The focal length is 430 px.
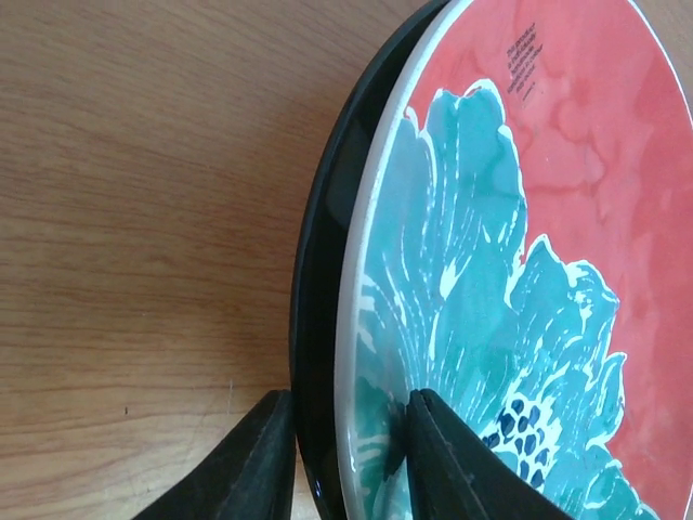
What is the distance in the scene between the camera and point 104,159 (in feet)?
0.356

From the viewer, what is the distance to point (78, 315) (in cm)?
10.5

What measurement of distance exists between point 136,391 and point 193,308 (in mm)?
26

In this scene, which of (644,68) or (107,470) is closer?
(107,470)

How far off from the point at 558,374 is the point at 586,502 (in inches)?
2.10

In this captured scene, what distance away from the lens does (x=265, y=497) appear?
0.070 meters

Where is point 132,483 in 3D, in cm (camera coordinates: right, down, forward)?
(-5.6, 6.0, 11.2)

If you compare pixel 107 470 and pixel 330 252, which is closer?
pixel 330 252

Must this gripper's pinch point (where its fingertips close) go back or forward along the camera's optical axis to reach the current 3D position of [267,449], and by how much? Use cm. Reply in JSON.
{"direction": "back", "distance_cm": 2.6}

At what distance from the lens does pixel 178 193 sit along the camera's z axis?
0.119 m

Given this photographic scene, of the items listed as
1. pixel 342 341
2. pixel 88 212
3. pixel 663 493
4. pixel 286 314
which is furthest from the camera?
pixel 663 493

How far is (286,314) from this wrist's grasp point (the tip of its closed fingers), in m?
0.050

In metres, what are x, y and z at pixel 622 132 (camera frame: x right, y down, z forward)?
(0.110, -0.051, 0.166)

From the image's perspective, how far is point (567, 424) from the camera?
155 millimetres

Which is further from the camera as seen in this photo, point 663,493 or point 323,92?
point 663,493

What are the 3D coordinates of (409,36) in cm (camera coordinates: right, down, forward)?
(1.5, -5.1, 9.6)

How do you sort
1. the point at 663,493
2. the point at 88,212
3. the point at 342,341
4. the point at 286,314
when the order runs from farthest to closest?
1. the point at 663,493
2. the point at 286,314
3. the point at 88,212
4. the point at 342,341

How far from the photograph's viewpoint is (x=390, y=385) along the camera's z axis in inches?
3.62

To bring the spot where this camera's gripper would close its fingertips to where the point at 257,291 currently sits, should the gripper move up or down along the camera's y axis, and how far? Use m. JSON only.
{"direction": "up", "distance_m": 0.025}

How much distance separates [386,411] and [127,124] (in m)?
0.097

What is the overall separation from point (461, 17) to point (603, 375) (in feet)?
0.496

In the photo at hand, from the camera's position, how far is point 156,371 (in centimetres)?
11.6

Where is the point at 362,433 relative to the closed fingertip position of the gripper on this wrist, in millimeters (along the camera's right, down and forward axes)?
(2, 0, -11)

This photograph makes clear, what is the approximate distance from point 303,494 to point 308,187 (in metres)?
0.102

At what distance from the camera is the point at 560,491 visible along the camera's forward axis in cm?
15.1

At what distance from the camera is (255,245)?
0.132 metres

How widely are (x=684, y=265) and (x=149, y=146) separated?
230 mm
